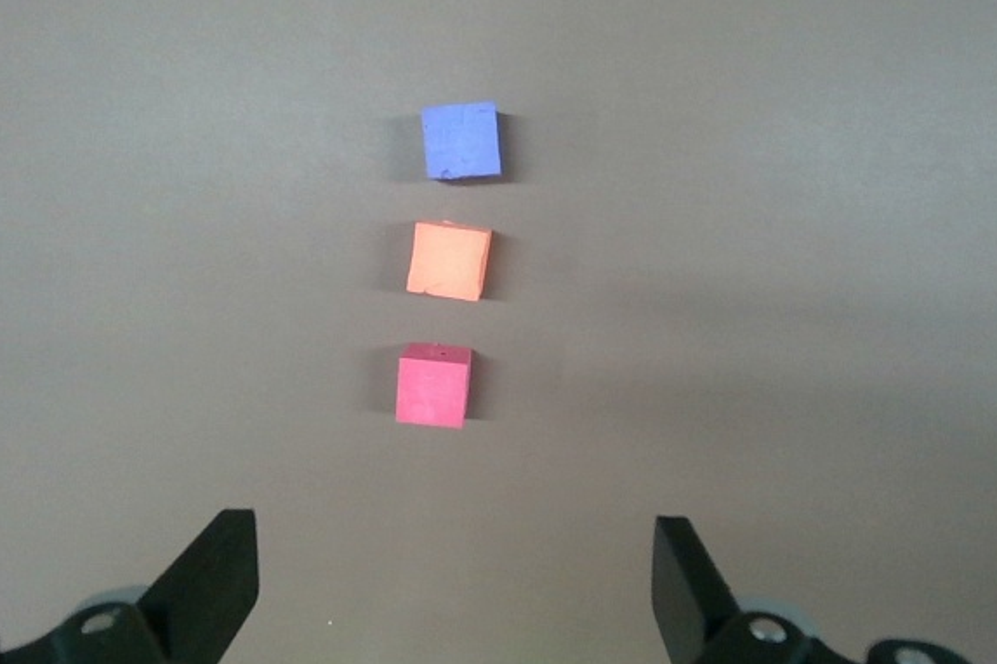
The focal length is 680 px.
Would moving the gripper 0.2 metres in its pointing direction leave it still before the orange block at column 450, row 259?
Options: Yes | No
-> Yes
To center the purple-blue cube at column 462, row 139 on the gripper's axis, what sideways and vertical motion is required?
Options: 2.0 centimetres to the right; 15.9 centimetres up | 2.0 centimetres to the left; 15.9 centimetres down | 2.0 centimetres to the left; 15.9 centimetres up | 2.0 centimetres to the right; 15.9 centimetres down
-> 2.0 centimetres to the left; 15.9 centimetres up
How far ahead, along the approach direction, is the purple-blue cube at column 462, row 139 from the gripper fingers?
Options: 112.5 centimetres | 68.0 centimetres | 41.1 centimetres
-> 41.1 centimetres
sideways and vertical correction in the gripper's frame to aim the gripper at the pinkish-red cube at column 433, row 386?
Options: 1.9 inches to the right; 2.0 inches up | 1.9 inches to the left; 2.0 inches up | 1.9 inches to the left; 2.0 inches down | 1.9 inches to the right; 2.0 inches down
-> 1.9 inches to the left; 2.0 inches down
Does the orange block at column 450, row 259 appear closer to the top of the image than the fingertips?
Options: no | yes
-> yes
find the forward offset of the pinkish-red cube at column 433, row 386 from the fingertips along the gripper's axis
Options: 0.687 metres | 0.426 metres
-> 0.426 metres
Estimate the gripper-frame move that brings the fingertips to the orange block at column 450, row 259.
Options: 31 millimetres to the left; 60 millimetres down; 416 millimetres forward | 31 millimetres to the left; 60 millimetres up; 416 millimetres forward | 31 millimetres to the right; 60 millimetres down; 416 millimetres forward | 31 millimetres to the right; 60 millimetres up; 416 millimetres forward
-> 31 millimetres to the left; 60 millimetres up; 416 millimetres forward
